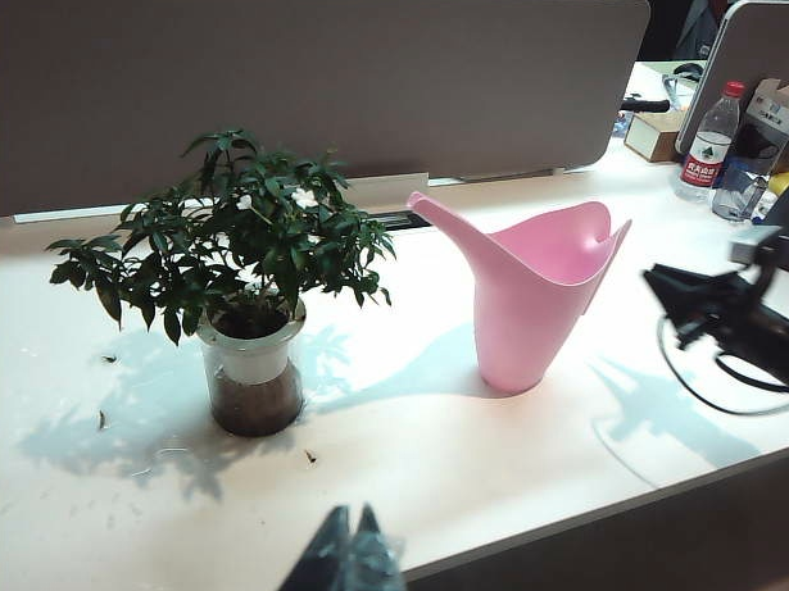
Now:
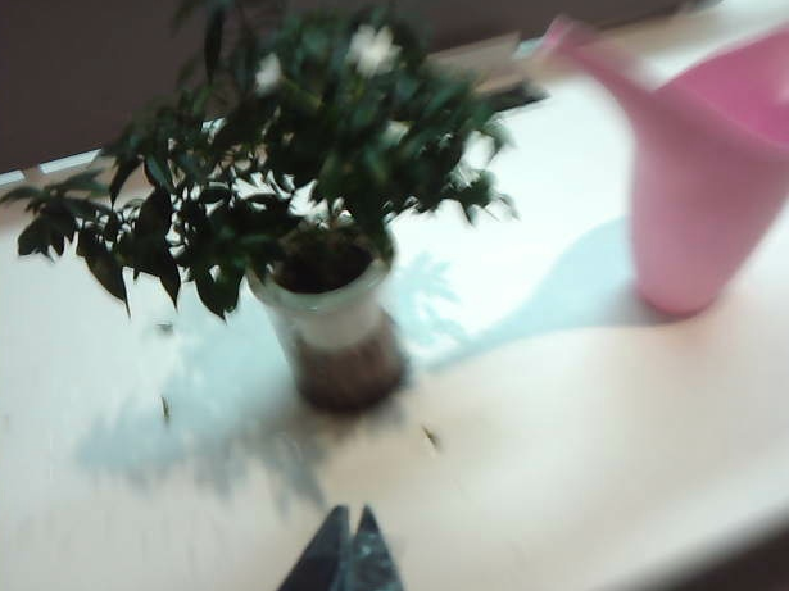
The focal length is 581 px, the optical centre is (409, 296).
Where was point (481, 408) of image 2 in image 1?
[353, 443]
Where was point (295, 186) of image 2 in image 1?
[244, 263]
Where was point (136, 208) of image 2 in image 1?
[138, 262]
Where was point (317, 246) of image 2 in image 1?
[249, 307]
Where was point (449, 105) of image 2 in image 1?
[348, 229]
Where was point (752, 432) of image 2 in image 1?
[537, 477]
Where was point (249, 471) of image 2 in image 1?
[165, 470]
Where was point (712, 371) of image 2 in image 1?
[520, 433]
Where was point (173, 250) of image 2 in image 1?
[153, 294]
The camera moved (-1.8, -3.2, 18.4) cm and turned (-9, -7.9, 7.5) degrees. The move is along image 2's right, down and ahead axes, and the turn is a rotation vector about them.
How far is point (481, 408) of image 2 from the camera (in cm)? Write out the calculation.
Same point in image 1: (353, 443)
Lens distortion: small
Corrected for the turn = (353, 443) rotated by (9, 7.9, -7.5) degrees = (447, 349)
Disparity in y = 349 - 408 = -59 px
Pixels from centre = 349 - 296 = 53 px
Depth = (focal length * move down - pixels from centre * move ahead) / disparity = (581 * (-3.2) - 53 * 18.4) / (-59) = (-1859.2 - 975.2) / (-59) = -2834.4 / (-59) = 48.0 cm
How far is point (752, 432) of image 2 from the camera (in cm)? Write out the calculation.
Same point in image 1: (537, 477)
Lens distortion: small
Corrected for the turn = (537, 477) rotated by (9, 7.9, -7.5) degrees = (635, 363)
Disparity in x = 635 - 752 = -117 px
Pixels from centre = 635 - 409 = 226 px
Depth = (focal length * move right - pixels from centre * move ahead) / disparity = (581 * (-1.8) - 226 * 18.4) / (-117) = (-1045.8 - 4158.4) / (-117) = -5204.2 / (-117) = 44.5 cm
